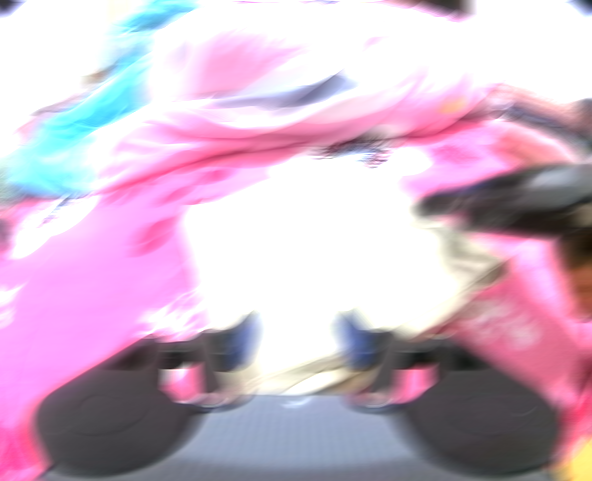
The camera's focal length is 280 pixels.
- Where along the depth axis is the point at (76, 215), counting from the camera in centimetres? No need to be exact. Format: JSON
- {"answer_cm": 40}
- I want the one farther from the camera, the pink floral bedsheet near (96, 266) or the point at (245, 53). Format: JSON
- {"answer": "point at (245, 53)"}
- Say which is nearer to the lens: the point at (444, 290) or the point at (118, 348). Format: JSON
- {"answer": "point at (444, 290)"}
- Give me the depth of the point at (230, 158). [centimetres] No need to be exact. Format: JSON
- {"answer_cm": 46}
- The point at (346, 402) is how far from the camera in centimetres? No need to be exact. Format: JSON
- {"answer_cm": 6}
